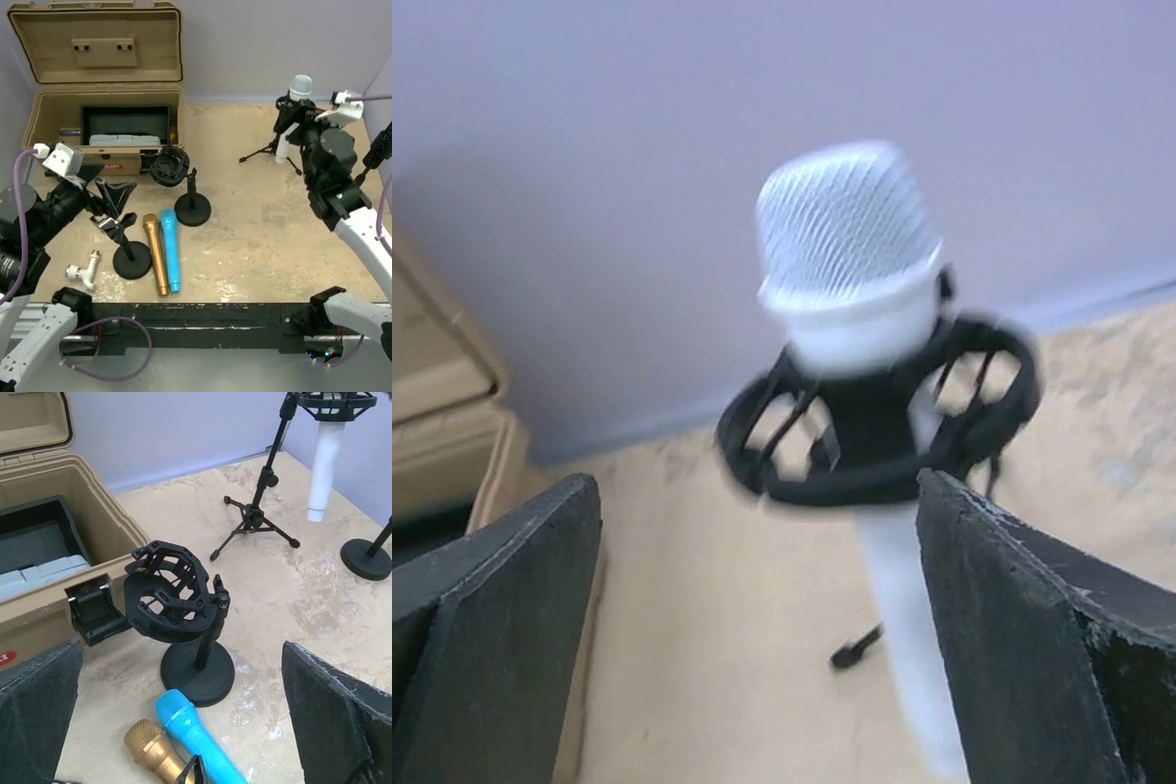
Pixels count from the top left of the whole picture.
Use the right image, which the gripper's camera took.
Is the point at x=1139, y=745 more in the foreground than the point at x=469, y=173? (yes/no)
Answer: yes
Compute the depth of the point at x=838, y=190 in camera coordinates. Give it in cm. A rough figure will do.
Answer: 17
Find the distance between the microphone near x=850, y=262 and the camera. Give it in cm. A rough figure will do.
Answer: 18
how far is it the microphone near x=850, y=262 to the point at x=1118, y=303
Give it in cm. A rough figure will do.
Answer: 51
what's the real distance the point at x=1170, y=505 to the point at x=838, y=190
Give it in cm. A rough figure will do.
Answer: 41
please estimate depth for the point at x=475, y=144
Give it in cm. A rough figure will do.
Answer: 49
Okay, the point at x=897, y=397 versus the point at x=1170, y=505: which one's closer to the camera?
Answer: point at x=897, y=397
